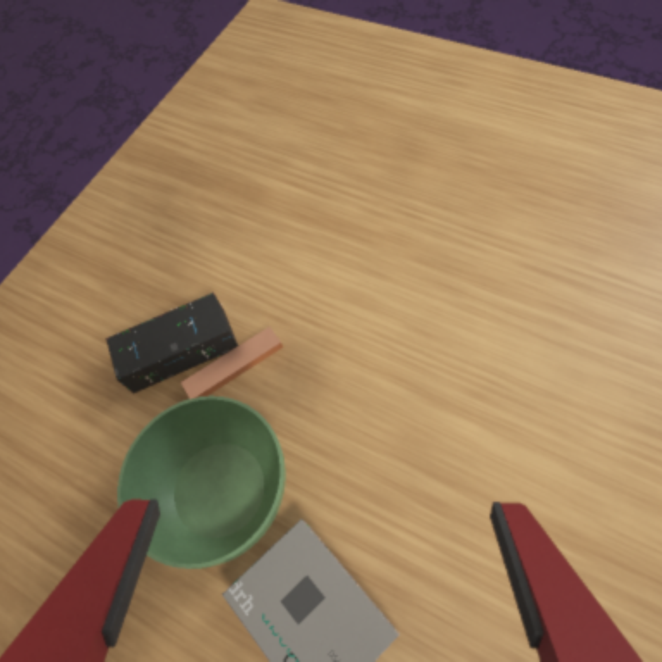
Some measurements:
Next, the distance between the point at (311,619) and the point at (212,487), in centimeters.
13.0

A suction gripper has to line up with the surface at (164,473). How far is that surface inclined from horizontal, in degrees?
49

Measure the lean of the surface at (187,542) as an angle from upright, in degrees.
41

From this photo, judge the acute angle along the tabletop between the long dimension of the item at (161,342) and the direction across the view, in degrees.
24

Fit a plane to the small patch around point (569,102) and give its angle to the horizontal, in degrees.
0

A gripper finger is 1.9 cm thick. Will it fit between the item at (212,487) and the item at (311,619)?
No

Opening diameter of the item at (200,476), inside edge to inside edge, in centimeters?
11.7

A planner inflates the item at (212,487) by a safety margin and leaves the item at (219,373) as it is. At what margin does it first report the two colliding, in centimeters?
2.8

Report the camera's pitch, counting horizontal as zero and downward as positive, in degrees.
62

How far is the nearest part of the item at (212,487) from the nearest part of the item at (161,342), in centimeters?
5.4

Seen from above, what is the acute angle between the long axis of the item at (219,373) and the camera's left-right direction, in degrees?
34

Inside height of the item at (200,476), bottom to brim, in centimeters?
4.6

